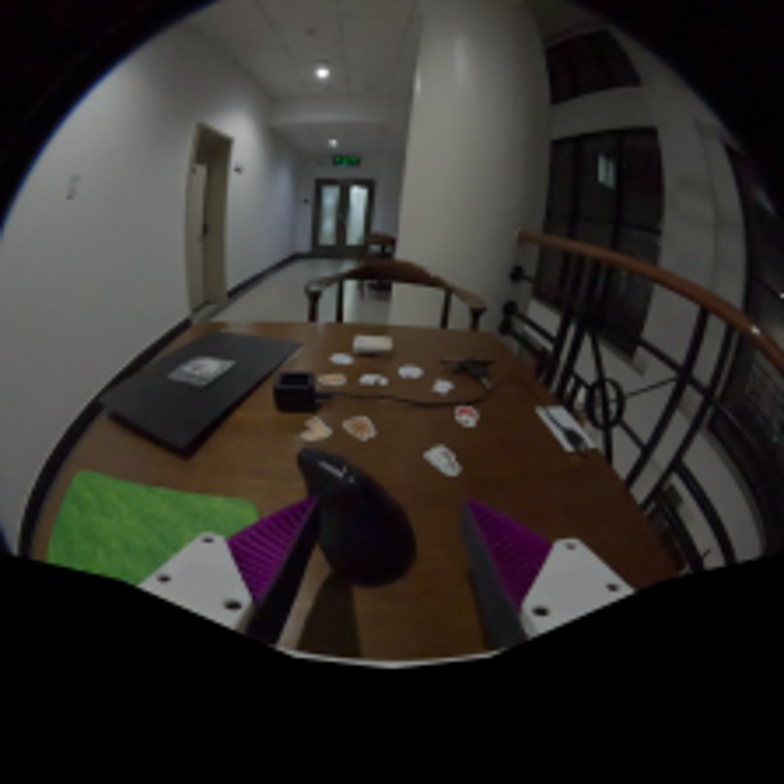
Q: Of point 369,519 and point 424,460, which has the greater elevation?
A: point 369,519
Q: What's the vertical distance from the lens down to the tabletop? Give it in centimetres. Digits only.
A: 21.6
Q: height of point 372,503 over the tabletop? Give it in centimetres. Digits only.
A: 5.3
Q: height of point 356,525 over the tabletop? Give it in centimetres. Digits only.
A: 4.0
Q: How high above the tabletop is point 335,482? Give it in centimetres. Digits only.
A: 6.4
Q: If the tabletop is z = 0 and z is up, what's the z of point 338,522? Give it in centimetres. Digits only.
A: 3.9
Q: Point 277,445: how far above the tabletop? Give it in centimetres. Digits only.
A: 0.0
